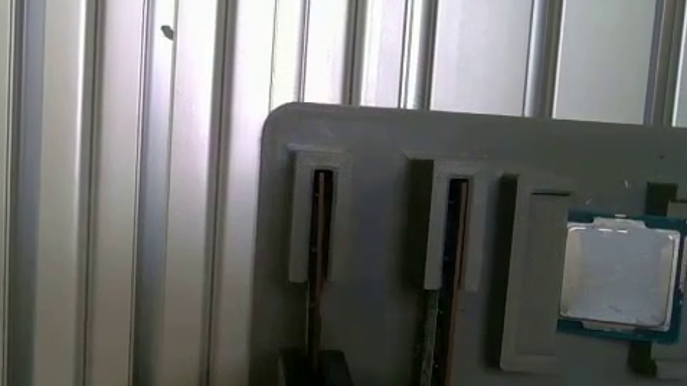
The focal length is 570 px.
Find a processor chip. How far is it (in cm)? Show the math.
Pixel: (622, 285)
Endpoints: (564, 270), (683, 282)
Size in the image = √((683 - 564)² + (282 - 270)²) = 120 px
Physical size ≈ 3.3 cm
Depth = focal length · physical size / size in the image = 570 · 3.3 / 120 = 15.7 cm
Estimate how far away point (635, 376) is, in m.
0.18
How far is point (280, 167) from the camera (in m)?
0.17
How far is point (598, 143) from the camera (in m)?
0.17
